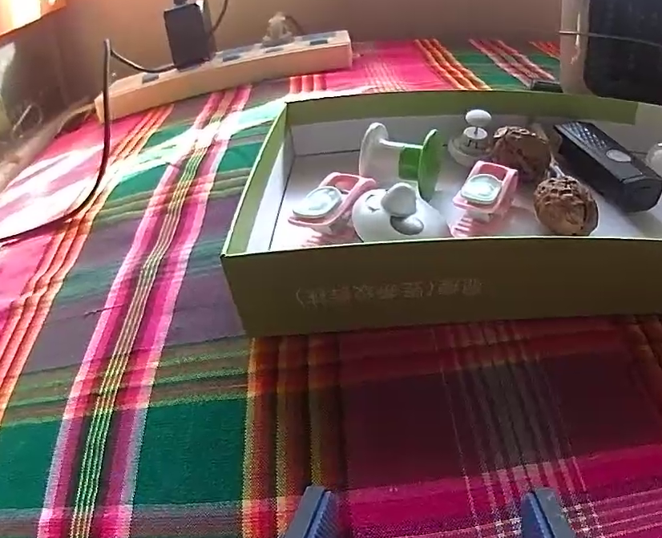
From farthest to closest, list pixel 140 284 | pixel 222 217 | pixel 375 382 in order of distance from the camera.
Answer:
pixel 222 217, pixel 140 284, pixel 375 382

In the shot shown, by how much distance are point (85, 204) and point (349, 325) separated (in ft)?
0.715

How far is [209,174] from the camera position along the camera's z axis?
286 millimetres

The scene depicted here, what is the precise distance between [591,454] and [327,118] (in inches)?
8.45

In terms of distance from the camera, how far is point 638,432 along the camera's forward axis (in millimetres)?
120

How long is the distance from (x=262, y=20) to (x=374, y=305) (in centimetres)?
53.4

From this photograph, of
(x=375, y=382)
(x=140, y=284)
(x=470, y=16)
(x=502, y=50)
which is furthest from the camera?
(x=470, y=16)

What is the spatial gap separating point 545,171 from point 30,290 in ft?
0.885

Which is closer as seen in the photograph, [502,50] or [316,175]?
[316,175]

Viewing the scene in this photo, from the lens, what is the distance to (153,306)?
199 mm

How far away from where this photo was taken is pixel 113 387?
16.7 cm

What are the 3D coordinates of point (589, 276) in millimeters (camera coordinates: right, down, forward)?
(83, 0, 145)

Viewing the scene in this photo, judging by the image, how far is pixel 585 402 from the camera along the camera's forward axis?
0.433 ft

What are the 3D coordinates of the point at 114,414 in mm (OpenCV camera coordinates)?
(-78, 46, 157)

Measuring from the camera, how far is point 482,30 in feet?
1.805

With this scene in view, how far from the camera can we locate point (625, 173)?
19.9 cm

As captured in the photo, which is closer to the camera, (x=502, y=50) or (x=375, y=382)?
(x=375, y=382)

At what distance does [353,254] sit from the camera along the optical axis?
0.145 m

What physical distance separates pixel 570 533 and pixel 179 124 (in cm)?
39.0

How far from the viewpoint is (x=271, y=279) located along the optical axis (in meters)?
0.153

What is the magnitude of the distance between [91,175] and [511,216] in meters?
0.289

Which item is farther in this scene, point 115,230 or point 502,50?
point 502,50

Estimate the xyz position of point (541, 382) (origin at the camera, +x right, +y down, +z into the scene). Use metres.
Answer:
(0.065, 0.034, 0.141)
